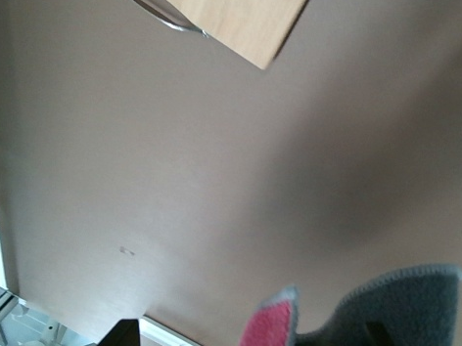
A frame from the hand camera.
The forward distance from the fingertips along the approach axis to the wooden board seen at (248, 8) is 18 cm.
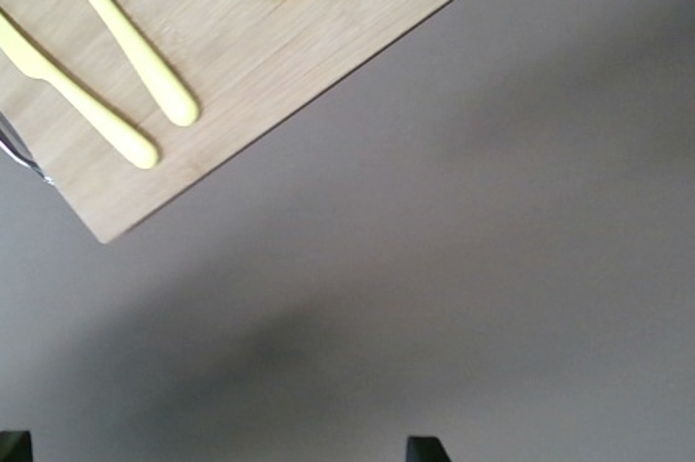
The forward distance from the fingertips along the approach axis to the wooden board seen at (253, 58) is 24 cm.
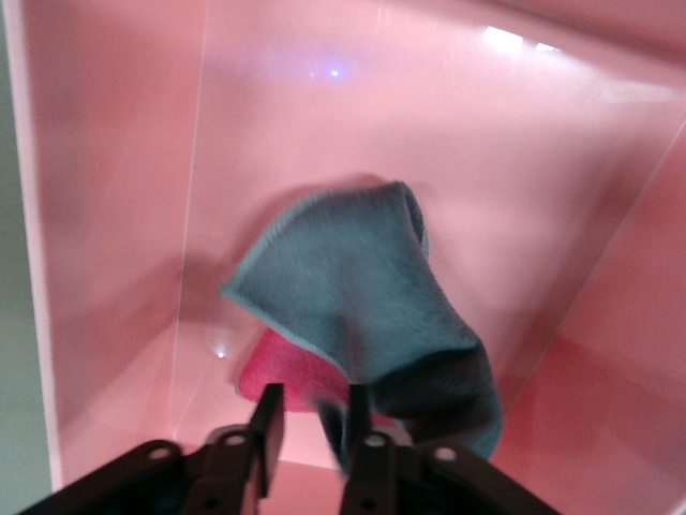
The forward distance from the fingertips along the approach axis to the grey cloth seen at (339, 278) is 3 cm.
